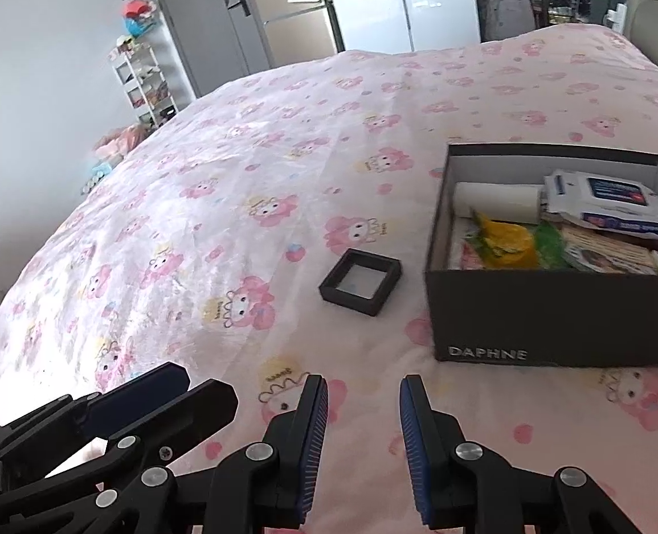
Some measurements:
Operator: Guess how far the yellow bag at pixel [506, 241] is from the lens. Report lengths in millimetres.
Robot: Around 269mm.
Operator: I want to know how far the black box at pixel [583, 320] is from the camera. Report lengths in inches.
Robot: Around 9in.
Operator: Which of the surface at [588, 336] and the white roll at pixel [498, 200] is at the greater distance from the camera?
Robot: The white roll at pixel [498, 200].
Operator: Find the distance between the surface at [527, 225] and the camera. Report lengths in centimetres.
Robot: Around 34cm.
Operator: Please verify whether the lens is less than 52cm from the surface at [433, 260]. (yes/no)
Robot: Yes.
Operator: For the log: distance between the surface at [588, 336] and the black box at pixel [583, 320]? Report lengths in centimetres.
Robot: Around 2cm.
